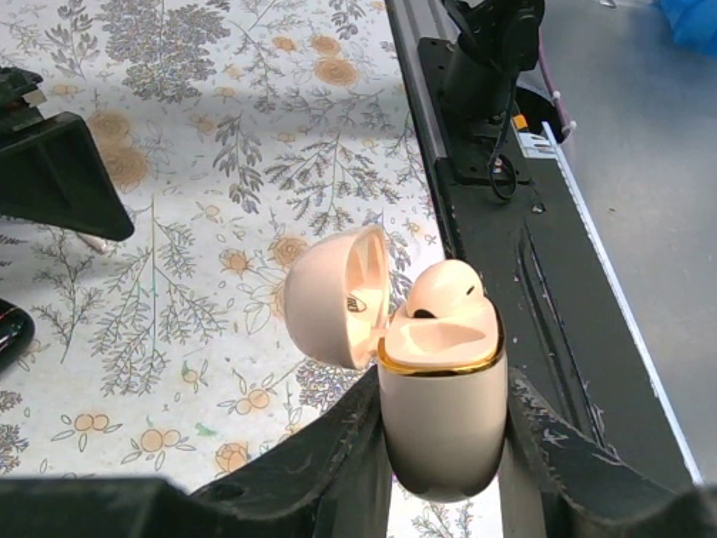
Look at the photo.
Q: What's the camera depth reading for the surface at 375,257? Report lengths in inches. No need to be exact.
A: Depth: 5 inches.
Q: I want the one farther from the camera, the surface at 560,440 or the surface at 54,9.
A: The surface at 54,9, it's more distant.
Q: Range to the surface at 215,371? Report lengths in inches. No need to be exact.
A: Around 15 inches.
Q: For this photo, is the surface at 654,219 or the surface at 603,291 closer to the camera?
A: That would be the surface at 603,291.
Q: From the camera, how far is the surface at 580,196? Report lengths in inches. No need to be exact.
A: That's 21 inches.
